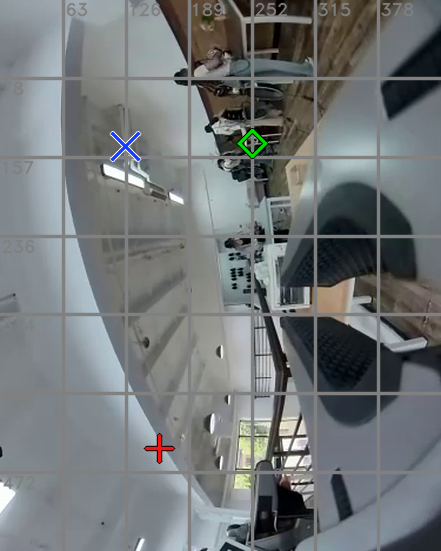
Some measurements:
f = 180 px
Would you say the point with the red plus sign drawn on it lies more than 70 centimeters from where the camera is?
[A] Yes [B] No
A
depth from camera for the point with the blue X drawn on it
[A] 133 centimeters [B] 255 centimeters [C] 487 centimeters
B
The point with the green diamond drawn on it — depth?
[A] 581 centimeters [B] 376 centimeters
B
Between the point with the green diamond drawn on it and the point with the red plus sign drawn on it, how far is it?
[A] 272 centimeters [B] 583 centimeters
B
